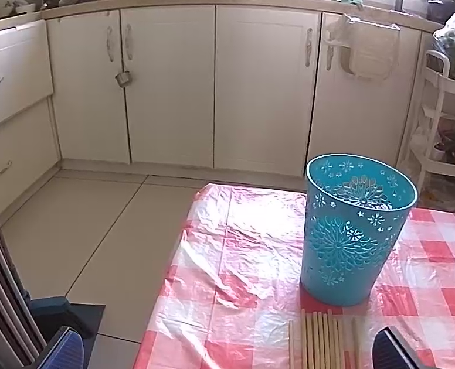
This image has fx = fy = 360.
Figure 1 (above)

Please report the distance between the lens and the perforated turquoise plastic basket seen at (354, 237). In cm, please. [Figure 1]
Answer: about 36.3 centimeters
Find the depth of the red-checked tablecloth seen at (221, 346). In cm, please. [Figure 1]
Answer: about 36.7 centimeters
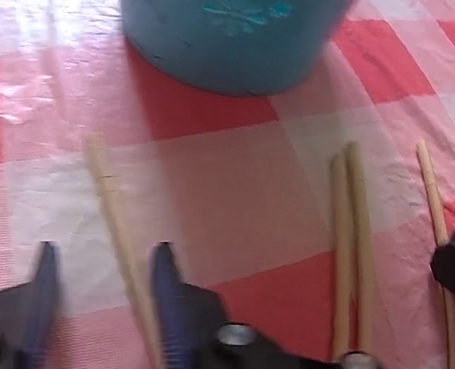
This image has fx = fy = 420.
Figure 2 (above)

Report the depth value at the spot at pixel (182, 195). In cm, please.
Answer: about 14.4 centimeters
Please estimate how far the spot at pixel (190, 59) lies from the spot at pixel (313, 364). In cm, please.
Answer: about 11.7 centimeters
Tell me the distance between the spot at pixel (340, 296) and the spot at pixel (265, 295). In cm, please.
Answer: about 2.8 centimeters
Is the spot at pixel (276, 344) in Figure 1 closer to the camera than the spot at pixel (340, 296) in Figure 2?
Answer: no
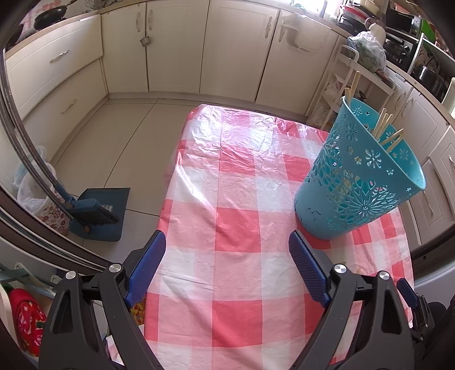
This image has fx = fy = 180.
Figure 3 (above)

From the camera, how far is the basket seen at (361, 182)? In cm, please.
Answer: about 12.0 centimeters
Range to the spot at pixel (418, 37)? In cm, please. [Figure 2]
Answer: about 23.3 centimeters
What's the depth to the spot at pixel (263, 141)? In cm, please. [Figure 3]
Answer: about 30.3 centimeters
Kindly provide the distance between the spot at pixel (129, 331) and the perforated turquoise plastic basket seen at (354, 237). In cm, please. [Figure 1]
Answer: about 72.1 centimeters
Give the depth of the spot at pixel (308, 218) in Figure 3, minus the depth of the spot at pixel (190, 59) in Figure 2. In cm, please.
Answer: 5.0 centimeters
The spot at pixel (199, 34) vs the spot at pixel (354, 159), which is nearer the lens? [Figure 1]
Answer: the spot at pixel (354, 159)
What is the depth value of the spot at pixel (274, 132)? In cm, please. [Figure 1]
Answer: about 137.7 centimeters
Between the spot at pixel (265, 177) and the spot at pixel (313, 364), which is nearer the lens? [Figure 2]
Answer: the spot at pixel (313, 364)
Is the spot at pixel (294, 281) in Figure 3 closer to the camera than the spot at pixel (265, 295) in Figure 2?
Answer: no
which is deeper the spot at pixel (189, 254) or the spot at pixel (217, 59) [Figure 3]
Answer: the spot at pixel (217, 59)
